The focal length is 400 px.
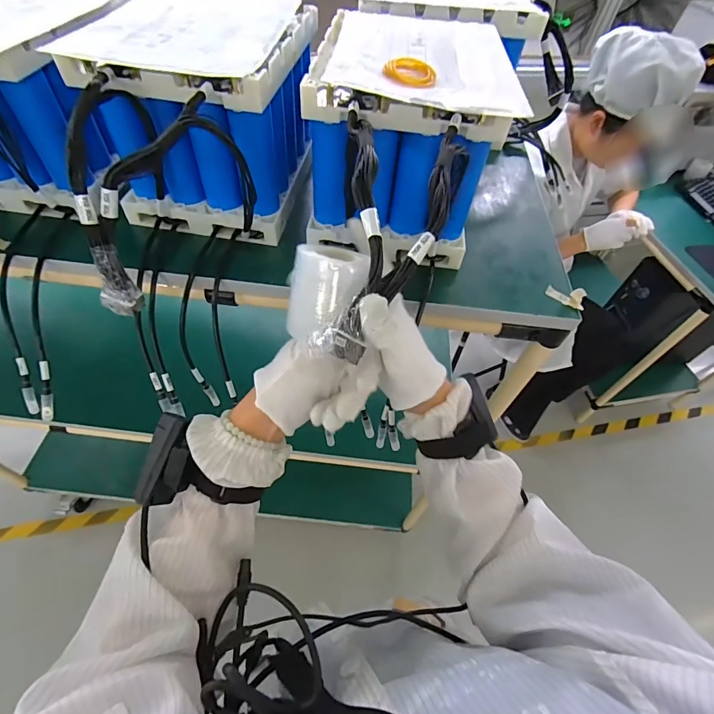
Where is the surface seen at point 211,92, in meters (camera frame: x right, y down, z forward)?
(-0.121, -0.221, 0.330)

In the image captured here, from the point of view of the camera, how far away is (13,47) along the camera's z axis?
1.090 feet

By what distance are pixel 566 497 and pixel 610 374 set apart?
2.254 feet

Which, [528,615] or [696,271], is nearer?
[528,615]

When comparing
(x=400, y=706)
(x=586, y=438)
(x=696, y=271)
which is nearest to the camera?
(x=400, y=706)

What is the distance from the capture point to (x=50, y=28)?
1.204ft

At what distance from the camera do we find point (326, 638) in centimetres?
44.0

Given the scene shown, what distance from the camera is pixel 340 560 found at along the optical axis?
1190mm

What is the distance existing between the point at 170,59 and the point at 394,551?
3.954 ft

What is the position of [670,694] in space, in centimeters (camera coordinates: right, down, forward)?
(17.0, 18.3, 21.4)

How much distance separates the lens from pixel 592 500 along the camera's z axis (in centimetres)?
182.1

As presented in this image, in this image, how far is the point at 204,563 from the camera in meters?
0.300

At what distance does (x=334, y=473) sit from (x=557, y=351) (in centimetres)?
78.2

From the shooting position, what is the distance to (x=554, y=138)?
98.5 centimetres

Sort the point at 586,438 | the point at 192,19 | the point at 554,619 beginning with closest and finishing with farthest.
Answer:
the point at 554,619 → the point at 192,19 → the point at 586,438

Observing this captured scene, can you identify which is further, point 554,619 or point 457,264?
point 457,264

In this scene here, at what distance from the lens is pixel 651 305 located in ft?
4.443

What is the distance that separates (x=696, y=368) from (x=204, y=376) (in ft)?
7.646

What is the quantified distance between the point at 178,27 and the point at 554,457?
6.205ft

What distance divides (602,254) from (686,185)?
0.600 metres

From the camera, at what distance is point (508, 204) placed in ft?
1.722

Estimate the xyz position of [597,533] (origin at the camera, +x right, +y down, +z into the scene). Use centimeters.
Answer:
(112.1, 82.4, 184.5)

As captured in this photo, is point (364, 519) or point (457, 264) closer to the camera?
point (457, 264)
